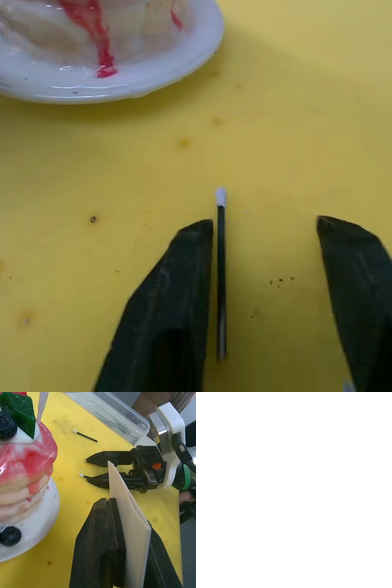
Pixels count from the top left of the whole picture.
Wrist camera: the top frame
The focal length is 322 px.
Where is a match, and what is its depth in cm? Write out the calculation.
Position in the image: (220, 270)
Endpoints: (221, 188), (221, 359)
Size in pixels = 359 - 188 = 171 px
Physical size ≈ 5.5 cm
Distance from the camera = focal length × physical size / size in pixels = 322 × 5.5 / 171 = 10.4 cm
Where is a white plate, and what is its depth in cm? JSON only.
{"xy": [141, 78], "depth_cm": 12.9}
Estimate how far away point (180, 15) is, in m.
0.14
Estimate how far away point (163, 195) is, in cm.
11.4
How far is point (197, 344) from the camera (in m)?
0.07
